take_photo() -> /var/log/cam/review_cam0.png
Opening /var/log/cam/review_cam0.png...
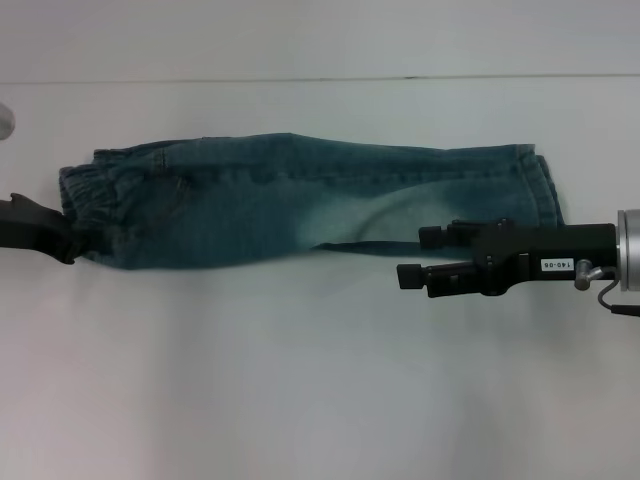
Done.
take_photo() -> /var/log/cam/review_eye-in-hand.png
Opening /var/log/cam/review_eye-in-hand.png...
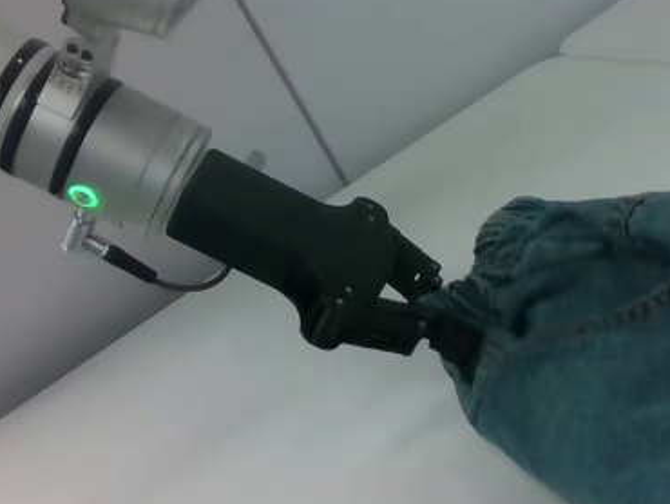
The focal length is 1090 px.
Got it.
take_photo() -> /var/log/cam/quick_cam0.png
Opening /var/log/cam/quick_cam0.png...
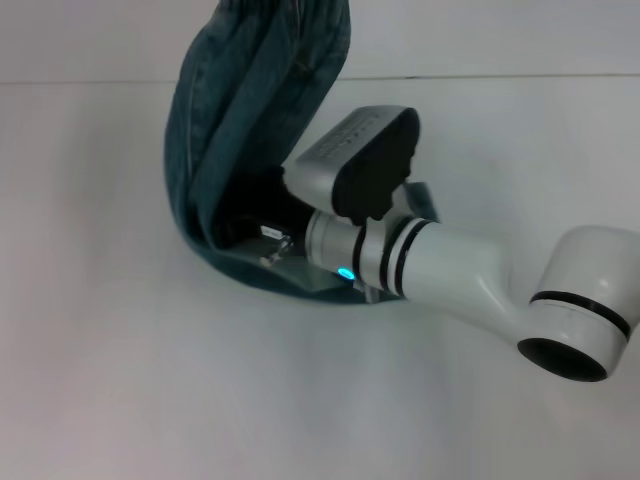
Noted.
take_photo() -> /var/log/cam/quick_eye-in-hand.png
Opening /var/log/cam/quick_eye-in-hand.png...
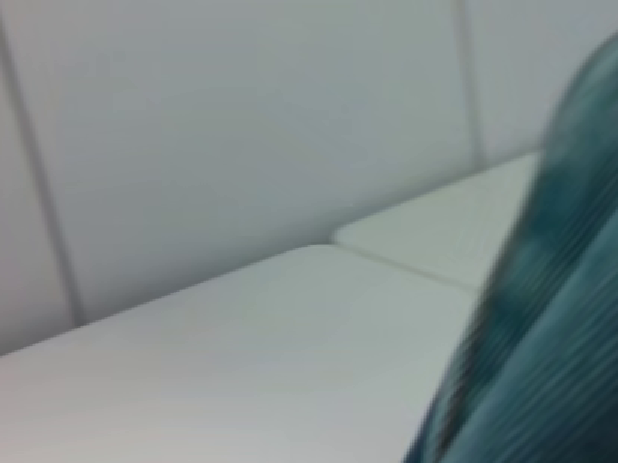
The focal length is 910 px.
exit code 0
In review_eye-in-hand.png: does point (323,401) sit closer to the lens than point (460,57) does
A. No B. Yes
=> B.
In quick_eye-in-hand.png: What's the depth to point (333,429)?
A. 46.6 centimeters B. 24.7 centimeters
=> A.
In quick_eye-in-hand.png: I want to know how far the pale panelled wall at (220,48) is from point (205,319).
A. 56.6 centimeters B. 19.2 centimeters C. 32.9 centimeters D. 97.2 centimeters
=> B.
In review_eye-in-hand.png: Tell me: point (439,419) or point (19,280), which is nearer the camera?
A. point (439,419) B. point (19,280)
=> A.
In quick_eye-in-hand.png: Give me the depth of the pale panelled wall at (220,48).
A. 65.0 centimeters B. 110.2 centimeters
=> A.
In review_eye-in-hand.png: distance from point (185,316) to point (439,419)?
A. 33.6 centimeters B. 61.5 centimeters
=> A.
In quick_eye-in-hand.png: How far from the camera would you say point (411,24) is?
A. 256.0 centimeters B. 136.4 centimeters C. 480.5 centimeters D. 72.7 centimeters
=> D.
